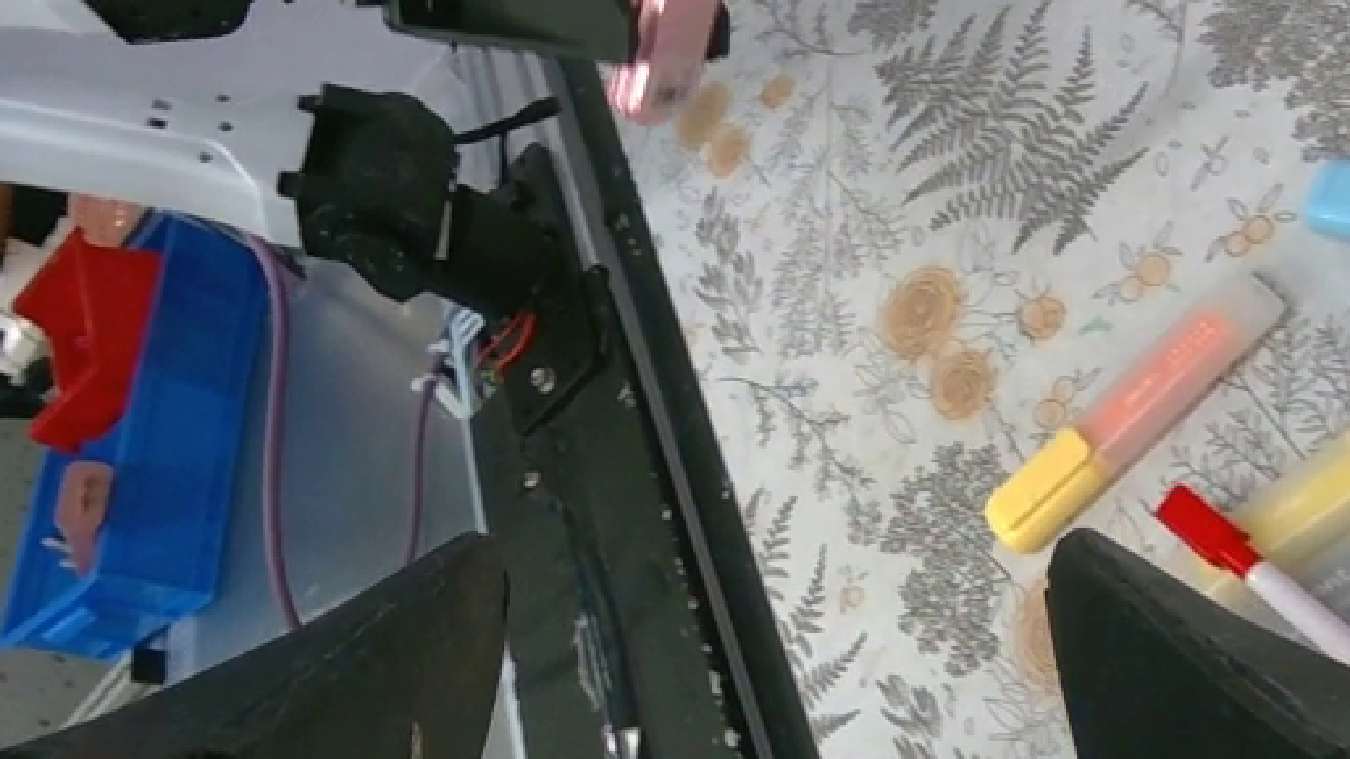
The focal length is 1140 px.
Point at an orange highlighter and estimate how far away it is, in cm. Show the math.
Pixel: (1101, 445)
Edges: (998, 539), (1266, 287)
Span in the image = √((1266 - 998)² + (539 - 287)²) = 368 px
Physical span ≈ 11.7 cm
Depth = focal length × physical span / span in the image = 1140 × 11.7 / 368 = 36.2 cm
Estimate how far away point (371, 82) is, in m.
0.88
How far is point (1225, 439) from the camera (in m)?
0.36
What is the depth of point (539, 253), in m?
0.63
